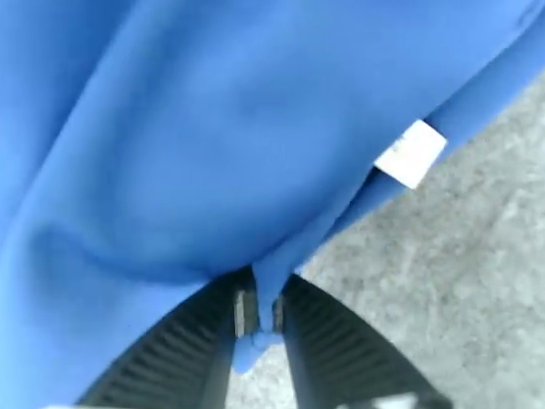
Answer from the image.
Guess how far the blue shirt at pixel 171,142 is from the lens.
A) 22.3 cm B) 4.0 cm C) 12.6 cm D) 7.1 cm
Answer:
C
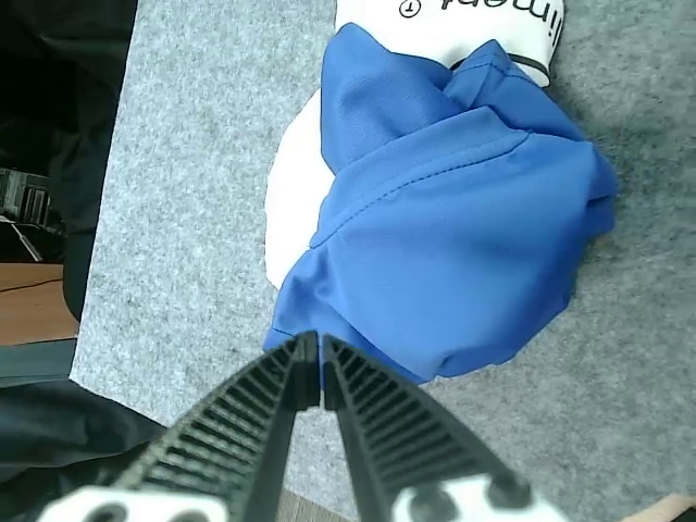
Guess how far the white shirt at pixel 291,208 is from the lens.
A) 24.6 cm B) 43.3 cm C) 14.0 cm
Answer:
A
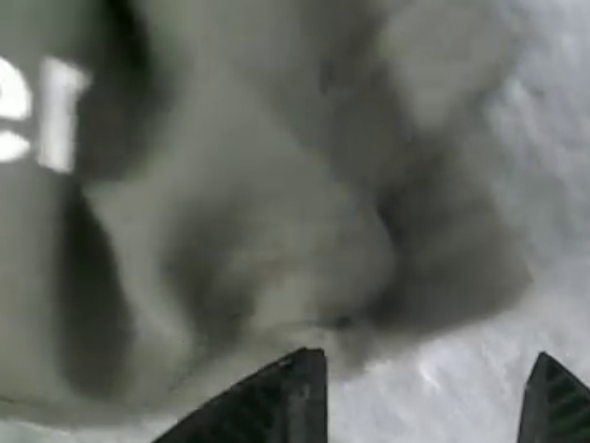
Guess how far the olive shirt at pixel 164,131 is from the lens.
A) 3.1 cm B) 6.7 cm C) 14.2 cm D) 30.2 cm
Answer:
C
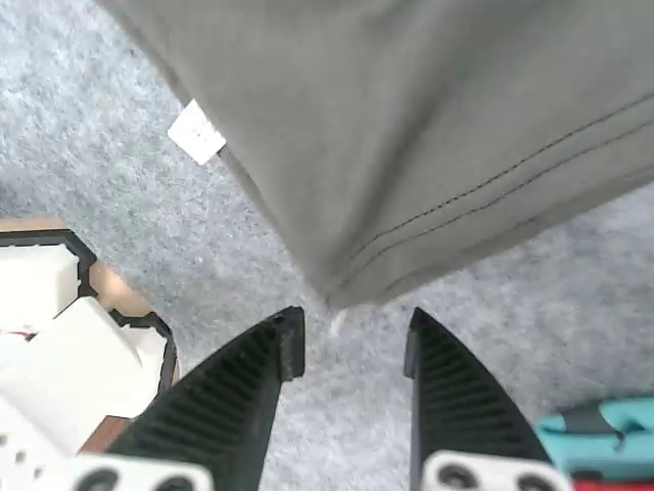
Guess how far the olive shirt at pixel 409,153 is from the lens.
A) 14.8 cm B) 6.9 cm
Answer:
A
